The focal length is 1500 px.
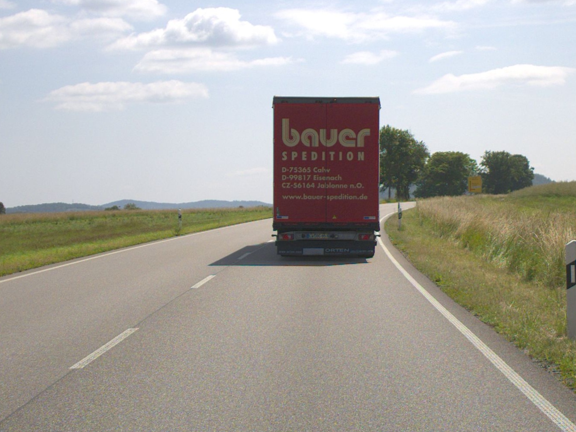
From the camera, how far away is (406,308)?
20.5 m

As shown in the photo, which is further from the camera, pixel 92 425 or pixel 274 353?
pixel 274 353

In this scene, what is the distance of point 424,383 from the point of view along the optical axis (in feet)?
40.6

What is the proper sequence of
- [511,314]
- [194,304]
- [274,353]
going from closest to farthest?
[274,353], [511,314], [194,304]

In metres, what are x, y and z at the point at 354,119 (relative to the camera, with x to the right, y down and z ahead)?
(1.56, -2.25, 34.96)

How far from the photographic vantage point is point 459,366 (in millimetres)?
13913

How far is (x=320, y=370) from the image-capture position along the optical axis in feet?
43.7

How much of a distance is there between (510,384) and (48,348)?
508 centimetres

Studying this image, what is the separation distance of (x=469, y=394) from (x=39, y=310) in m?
9.58

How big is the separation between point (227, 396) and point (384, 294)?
41.4ft

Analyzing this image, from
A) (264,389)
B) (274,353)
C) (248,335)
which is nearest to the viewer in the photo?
(264,389)

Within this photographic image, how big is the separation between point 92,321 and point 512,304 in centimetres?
607

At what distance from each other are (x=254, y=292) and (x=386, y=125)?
11.8m

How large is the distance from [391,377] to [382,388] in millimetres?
709

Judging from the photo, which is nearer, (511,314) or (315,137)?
(511,314)

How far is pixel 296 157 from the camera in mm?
35047

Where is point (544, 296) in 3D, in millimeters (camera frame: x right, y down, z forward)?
(3961, 1227, 23058)

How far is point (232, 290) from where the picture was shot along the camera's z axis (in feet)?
79.5

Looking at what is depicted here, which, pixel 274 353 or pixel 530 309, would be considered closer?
pixel 274 353

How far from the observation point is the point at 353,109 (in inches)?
1377

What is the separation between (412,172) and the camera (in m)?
34.8

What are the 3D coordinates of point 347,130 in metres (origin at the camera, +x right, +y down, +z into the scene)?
(1.40, -1.99, 34.98)

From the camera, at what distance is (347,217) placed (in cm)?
3504
